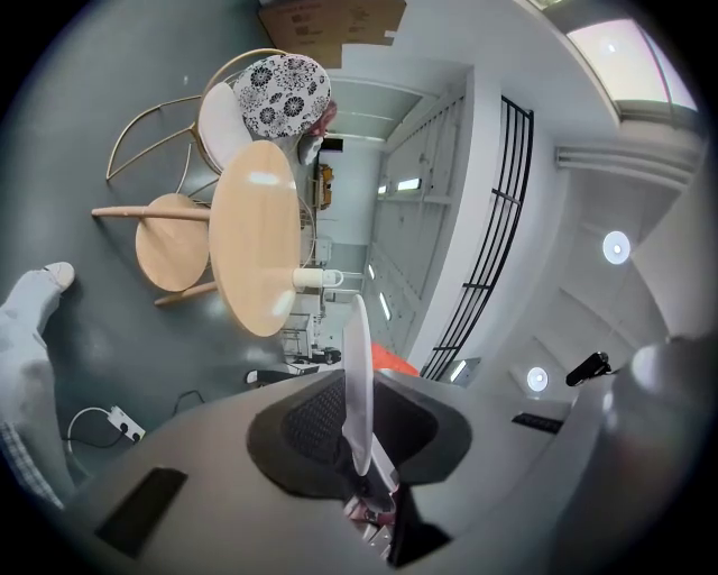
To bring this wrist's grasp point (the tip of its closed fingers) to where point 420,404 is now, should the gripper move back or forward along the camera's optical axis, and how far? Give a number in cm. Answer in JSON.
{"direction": "back", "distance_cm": 4.9}

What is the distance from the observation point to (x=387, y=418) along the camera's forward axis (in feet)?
0.256

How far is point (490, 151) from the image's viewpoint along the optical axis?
140.9 cm

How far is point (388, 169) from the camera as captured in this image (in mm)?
4899

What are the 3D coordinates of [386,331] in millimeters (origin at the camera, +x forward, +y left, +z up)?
(4397, -825, -1194)

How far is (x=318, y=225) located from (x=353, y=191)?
1.777 metres

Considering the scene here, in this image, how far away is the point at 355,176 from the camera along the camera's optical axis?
5.227 meters

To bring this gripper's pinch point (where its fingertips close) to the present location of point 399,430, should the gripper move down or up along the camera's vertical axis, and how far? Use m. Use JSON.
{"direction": "down", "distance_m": 0.019}

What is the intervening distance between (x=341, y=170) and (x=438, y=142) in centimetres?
359.4

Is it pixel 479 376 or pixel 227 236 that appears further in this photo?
pixel 479 376

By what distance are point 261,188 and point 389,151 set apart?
20.355 feet

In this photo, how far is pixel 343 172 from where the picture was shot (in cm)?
512.8

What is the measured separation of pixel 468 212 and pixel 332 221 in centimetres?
497.4

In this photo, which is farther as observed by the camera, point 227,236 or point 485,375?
point 485,375

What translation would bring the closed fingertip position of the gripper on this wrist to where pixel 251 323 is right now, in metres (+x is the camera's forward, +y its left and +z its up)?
(0.248, 0.251, -0.033)

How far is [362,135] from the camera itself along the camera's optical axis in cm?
412.2

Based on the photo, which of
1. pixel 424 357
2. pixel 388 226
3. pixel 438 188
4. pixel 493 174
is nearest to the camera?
pixel 493 174

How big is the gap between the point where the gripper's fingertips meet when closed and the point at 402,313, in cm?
374.4

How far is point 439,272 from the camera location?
221.9cm

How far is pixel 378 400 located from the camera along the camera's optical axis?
3.45 inches

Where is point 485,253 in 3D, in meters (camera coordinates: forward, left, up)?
(2.232, -2.012, 0.527)

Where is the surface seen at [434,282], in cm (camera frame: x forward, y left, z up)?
(231.0, -114.1, 6.8)

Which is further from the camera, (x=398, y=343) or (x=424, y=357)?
(x=398, y=343)

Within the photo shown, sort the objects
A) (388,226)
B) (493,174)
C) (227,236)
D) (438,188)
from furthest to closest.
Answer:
(388,226) > (438,188) > (493,174) > (227,236)

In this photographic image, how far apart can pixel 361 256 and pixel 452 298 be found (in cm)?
462.2

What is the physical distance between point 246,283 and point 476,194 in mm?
2471

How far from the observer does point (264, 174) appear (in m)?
0.343
